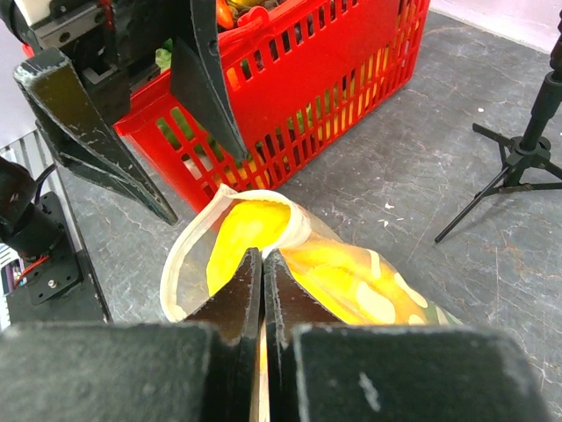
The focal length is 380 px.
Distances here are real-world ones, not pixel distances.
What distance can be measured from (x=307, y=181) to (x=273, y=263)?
0.393 metres

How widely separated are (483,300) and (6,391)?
42.1 centimetres

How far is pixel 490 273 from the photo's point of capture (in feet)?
1.288

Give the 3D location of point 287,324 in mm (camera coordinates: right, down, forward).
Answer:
(1, 23, 77)

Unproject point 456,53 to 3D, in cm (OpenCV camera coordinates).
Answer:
(27.4, -24.7, 60.2)

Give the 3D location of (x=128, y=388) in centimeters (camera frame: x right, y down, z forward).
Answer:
(-1.2, 1.4, 3.0)

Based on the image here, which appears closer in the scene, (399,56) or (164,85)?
(164,85)

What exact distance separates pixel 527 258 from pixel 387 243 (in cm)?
13.8

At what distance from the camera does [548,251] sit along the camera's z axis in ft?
1.294

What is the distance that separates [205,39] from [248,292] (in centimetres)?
17.3

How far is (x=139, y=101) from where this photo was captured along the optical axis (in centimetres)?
27.7

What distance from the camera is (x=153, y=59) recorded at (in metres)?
0.257

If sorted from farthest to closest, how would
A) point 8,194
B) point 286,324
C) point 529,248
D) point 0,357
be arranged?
1. point 8,194
2. point 529,248
3. point 286,324
4. point 0,357

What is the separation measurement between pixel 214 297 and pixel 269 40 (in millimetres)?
295

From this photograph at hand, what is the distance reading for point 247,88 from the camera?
0.353 meters

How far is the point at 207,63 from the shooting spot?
0.226 metres

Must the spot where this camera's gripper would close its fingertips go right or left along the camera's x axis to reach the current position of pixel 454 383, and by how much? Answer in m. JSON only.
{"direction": "right", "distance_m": 0.021}

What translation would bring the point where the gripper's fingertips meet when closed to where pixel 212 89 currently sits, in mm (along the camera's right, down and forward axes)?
(-36, -93, 87)

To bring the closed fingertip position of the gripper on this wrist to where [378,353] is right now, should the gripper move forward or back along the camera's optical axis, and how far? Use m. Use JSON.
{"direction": "back", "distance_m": 0.116}

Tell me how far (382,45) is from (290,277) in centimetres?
43.2

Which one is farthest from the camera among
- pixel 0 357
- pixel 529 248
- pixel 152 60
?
pixel 529 248

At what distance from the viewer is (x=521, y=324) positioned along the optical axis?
36.0 cm

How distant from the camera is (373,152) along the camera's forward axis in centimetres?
51.8

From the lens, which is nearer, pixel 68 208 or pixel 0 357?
pixel 0 357

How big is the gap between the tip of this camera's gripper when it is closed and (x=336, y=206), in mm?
339

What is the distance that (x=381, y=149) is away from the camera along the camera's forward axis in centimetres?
51.9
